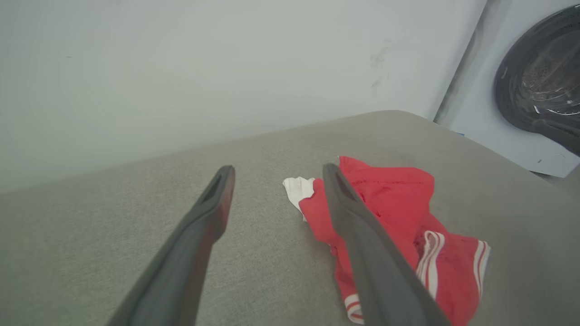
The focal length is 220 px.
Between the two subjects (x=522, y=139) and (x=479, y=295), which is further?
(x=522, y=139)

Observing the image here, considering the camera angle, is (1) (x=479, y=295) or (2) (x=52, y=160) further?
(2) (x=52, y=160)

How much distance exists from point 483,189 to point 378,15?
0.574 m

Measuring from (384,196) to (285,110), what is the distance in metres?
0.519

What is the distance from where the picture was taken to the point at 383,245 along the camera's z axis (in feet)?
0.210

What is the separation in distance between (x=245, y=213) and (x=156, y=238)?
0.110 metres

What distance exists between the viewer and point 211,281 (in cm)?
22.6

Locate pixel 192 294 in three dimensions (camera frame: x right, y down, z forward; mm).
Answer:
(-27, 39, 61)

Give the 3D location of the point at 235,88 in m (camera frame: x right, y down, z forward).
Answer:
(-0.136, -0.178, 0.584)

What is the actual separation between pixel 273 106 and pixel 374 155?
349 millimetres

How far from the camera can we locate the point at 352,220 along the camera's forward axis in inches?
2.96

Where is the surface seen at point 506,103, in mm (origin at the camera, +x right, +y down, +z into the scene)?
(1071, -259, 1027)

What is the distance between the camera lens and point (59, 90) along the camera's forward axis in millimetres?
421

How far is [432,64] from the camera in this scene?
89.7 cm

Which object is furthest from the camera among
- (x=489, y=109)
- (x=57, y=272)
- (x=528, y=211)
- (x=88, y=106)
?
(x=489, y=109)

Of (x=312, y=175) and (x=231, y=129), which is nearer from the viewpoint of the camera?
(x=312, y=175)

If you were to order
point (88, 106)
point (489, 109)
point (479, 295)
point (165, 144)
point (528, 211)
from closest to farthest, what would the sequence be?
point (479, 295) → point (528, 211) → point (88, 106) → point (165, 144) → point (489, 109)

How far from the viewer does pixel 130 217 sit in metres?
0.286

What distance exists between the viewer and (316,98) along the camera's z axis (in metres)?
0.719

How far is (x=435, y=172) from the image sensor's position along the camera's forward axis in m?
0.402

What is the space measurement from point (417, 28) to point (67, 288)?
1.056 meters

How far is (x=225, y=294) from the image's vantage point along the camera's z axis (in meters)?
0.218

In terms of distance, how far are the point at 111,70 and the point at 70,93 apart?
0.093m
